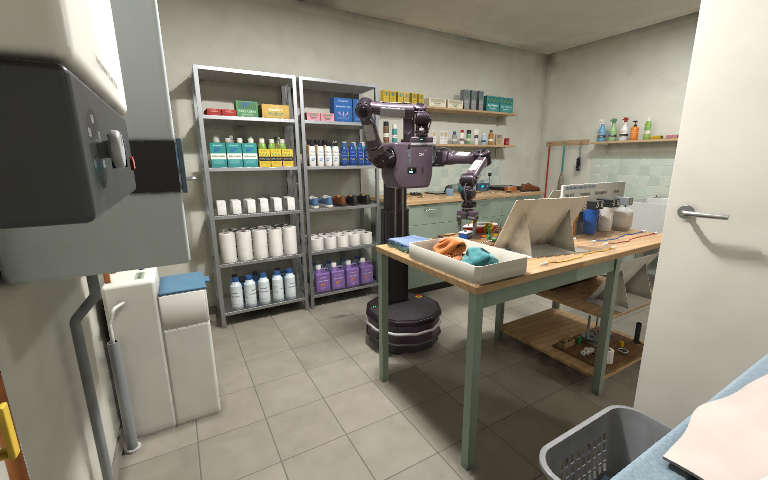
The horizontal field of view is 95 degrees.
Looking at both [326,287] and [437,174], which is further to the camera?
[437,174]

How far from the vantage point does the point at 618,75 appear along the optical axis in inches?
147.07

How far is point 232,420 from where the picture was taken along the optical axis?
1750 mm

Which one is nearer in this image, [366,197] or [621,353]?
[621,353]

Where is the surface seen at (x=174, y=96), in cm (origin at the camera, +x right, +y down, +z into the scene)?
(-151.1, -103.5, 256.8)

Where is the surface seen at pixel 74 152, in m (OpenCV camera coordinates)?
(-0.256, -0.072, 0.295)

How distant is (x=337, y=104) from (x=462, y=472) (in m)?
2.594

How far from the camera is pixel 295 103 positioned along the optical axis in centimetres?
266.7

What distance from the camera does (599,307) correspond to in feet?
6.373

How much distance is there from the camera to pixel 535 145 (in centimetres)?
458.2

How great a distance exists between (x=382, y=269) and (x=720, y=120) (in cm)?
144.4

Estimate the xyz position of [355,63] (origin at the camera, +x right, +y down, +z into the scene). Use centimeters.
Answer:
(-25.6, -158.3, 319.3)

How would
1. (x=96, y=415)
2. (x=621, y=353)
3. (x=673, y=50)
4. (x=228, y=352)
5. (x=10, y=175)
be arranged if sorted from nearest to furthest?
(x=10, y=175) < (x=96, y=415) < (x=621, y=353) < (x=228, y=352) < (x=673, y=50)

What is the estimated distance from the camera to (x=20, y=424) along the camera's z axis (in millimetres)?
766

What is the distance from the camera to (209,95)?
2676 millimetres

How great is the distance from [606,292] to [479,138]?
2.697m

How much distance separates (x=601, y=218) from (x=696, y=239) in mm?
874

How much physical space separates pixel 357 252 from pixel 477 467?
2.336 m

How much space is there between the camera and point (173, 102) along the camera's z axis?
2.572 m

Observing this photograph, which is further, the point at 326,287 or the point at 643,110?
the point at 643,110

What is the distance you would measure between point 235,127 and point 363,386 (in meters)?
2.163

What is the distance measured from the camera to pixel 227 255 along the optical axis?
8.690 feet

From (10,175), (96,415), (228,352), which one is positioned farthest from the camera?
(228,352)
